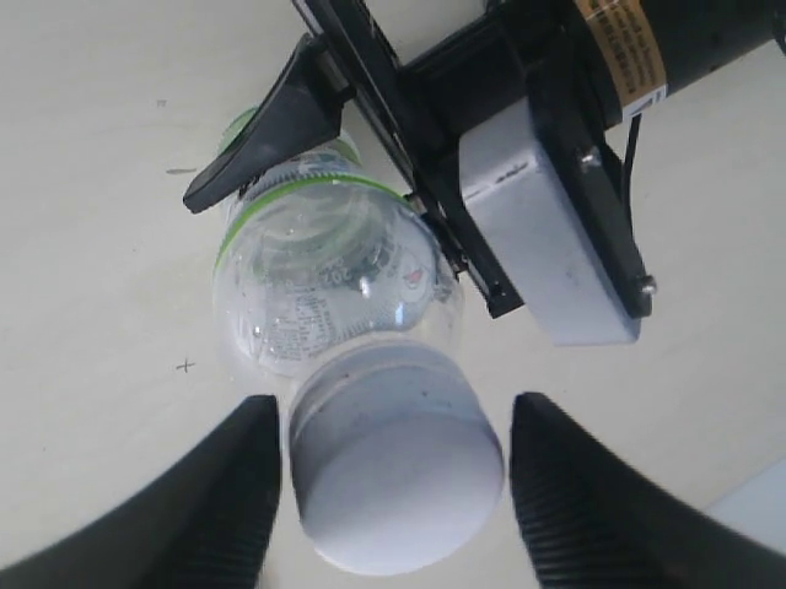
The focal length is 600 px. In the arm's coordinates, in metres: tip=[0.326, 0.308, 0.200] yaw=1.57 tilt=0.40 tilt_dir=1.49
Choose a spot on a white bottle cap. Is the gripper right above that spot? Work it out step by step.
White bottle cap: at (399, 471)
Going straight down, the gripper lands at: (399, 442)
Offset right in the picture ~ -0.004 m
Offset up in the picture ~ 0.000 m
Picture right, in the arm's axes = (cos(yaw), sin(yaw)) = (cos(1.57), sin(1.57)) = (0.001, 1.000)
Picture up, in the arm's axes = (-sin(yaw), cos(yaw)) = (-1.000, 0.001)
Move = offset right * picture right + offset up * picture up = -0.004 * (0.001, 1.000) + 0.000 * (-1.000, 0.001) = (0.000, -0.004) m
Goal = tip + move = (0.326, 0.308) + (0.000, -0.004) = (0.326, 0.304) m
Distance to move = sqrt(0.000**2 + (-0.004)**2) = 0.004 m
Lined up (within 0.02 m)? 0.004 < 0.02, so yes
